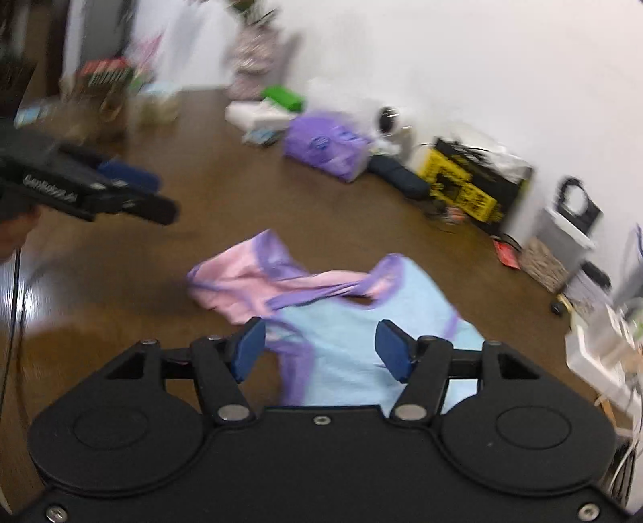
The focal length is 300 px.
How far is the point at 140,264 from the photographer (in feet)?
0.826

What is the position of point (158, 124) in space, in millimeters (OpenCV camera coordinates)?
(-338, -267, 494)

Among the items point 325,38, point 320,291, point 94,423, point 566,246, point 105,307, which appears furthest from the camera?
point 325,38

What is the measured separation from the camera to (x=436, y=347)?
88mm

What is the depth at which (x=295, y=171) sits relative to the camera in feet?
1.545

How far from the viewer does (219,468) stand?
40 millimetres

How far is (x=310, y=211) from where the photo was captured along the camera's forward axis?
39.6 cm

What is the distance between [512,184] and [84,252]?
620 millimetres

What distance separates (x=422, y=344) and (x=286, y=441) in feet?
0.200

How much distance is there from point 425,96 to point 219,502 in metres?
0.693

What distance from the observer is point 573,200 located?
390mm

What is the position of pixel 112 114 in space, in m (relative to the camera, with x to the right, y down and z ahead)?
(-0.349, -0.234, 0.355)

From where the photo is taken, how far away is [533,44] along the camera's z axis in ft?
1.147

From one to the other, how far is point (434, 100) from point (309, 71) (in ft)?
1.233

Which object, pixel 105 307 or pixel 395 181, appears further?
pixel 395 181

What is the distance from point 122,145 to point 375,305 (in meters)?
0.480

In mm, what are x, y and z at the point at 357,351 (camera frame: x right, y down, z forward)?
(27, 80, 246)

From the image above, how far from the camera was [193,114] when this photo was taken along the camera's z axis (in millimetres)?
580

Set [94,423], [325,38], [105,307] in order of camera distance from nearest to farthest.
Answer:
1. [94,423]
2. [105,307]
3. [325,38]

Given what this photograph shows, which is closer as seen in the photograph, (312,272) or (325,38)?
(312,272)

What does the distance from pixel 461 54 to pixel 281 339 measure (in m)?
0.617

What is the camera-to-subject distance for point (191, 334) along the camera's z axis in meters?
0.218

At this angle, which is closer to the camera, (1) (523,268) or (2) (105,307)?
(2) (105,307)
